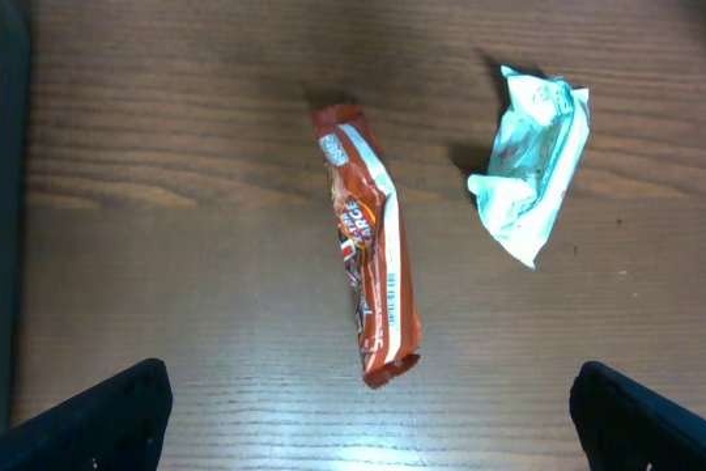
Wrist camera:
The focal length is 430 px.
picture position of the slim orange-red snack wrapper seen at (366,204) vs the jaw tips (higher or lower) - higher
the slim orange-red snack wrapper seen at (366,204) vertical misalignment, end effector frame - 1 inch down
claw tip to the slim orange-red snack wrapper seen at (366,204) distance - 7 inches
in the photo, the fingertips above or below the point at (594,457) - above
